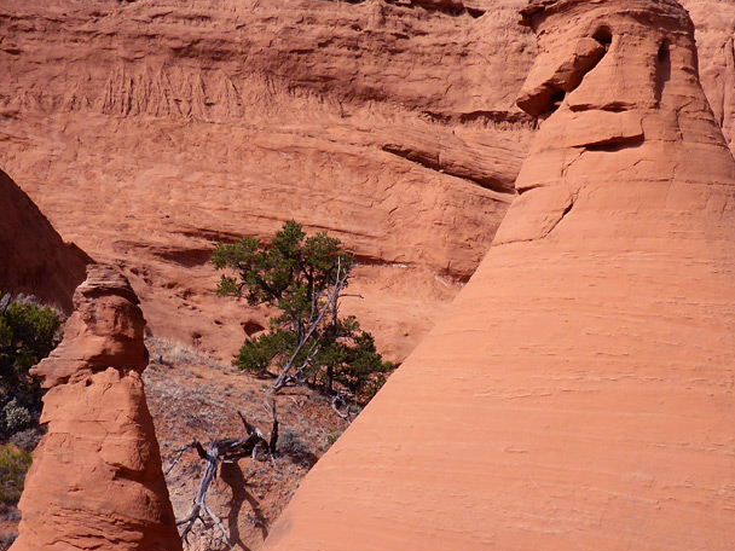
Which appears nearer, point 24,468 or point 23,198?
point 24,468

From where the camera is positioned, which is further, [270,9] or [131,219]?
[270,9]

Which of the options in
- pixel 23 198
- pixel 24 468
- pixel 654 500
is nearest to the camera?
pixel 654 500

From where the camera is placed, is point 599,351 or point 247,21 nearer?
point 599,351

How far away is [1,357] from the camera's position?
17.8 m

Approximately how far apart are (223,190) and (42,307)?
39.2 ft

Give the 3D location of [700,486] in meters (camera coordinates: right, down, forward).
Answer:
(2.00, 1.27, 5.63)

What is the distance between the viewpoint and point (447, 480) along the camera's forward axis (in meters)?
6.20

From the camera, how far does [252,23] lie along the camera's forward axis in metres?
34.4

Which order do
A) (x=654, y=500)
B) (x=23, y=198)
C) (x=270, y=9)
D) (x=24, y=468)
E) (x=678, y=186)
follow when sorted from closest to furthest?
(x=654, y=500) < (x=678, y=186) < (x=24, y=468) < (x=23, y=198) < (x=270, y=9)

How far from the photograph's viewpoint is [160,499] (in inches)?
387

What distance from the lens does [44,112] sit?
32.7 meters

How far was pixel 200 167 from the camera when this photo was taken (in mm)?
31071

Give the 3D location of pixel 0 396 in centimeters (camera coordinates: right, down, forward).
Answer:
(-628, 210, 1750)

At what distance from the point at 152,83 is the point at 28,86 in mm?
3903

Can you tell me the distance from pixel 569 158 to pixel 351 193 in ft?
75.7

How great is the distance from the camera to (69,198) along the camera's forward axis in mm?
30075

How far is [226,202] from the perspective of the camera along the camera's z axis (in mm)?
30083

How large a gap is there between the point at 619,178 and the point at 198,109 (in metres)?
27.1

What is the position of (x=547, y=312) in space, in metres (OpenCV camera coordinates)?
(1.28, 0.26, 6.80)

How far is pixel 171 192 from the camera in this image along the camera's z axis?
99.4 feet

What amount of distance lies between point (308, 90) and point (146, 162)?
6.29 m

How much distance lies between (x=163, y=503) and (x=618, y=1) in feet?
21.1
